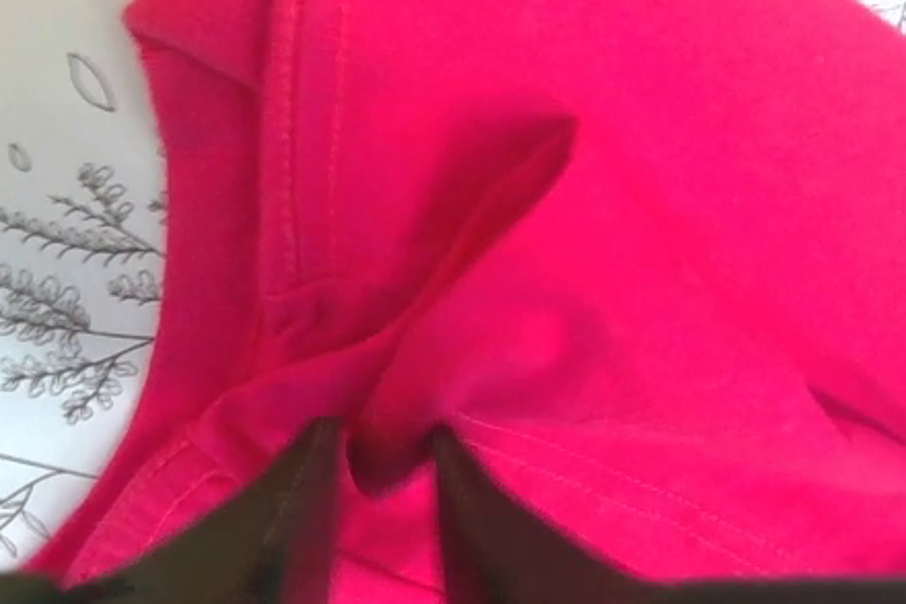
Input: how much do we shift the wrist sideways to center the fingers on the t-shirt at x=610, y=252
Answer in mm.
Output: 41 to the right
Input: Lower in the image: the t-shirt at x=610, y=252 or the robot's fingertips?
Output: the robot's fingertips
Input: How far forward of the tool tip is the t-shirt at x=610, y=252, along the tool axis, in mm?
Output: 23
